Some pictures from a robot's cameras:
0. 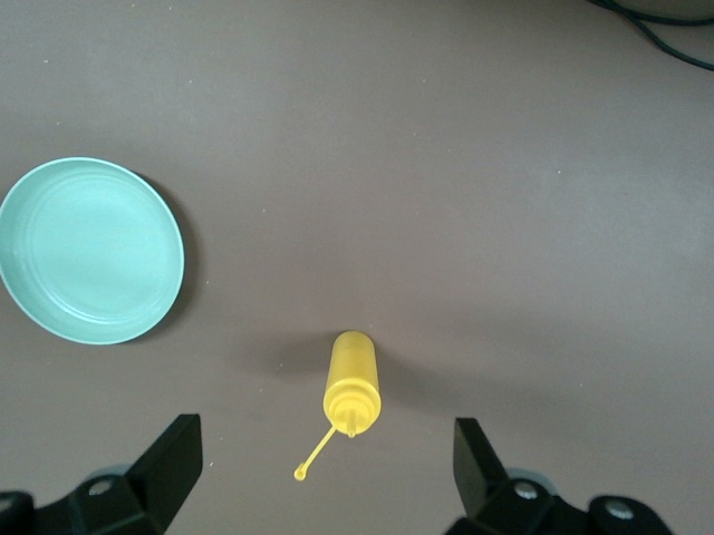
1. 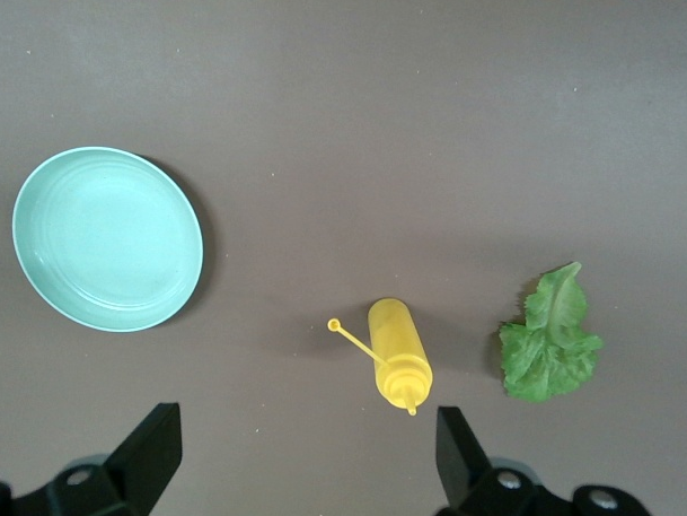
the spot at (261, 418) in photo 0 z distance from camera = 20.1 inches
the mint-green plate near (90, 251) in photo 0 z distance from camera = 18.6 inches
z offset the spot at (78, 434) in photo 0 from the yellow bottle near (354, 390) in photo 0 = 6.4 inches
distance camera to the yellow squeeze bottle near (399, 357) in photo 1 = 14.3 inches
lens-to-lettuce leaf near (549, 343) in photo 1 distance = 19.5 inches
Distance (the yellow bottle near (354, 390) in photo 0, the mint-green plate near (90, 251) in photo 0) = 13.2 inches
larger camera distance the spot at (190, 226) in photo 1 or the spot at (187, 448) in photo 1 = The spot at (187, 448) in photo 1
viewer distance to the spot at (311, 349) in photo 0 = 19.5 inches
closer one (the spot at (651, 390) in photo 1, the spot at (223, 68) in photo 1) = The spot at (223, 68) in photo 1
